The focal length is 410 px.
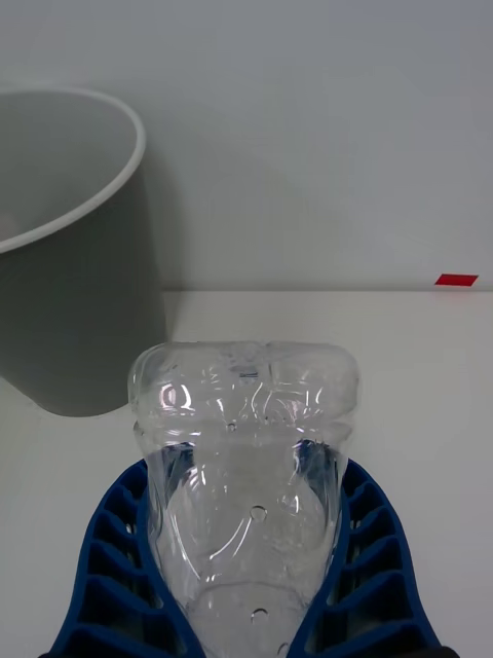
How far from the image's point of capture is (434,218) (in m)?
0.408

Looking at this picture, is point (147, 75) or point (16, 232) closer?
point (147, 75)

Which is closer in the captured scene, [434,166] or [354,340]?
[434,166]

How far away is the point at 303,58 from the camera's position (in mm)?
298

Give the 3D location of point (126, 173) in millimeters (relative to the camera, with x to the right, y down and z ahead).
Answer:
(-70, -96, 244)

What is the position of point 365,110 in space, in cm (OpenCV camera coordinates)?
(10.0, -18.1, 32.6)

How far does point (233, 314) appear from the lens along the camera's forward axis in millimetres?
471

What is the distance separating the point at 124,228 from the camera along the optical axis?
265 millimetres

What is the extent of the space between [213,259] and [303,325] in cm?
12.7

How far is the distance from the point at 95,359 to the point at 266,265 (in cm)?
22.8

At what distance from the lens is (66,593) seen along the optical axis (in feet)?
1.004

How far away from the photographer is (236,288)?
0.499m

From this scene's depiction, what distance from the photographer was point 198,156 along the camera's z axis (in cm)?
36.5

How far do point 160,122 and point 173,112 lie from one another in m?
0.015

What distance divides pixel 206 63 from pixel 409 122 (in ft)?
0.561

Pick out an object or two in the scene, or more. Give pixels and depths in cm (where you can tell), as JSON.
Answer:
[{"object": "gray bin", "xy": [72, 297], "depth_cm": 26.2}, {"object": "clear PET bottle", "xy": [248, 432]}]

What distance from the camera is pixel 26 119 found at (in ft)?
1.079
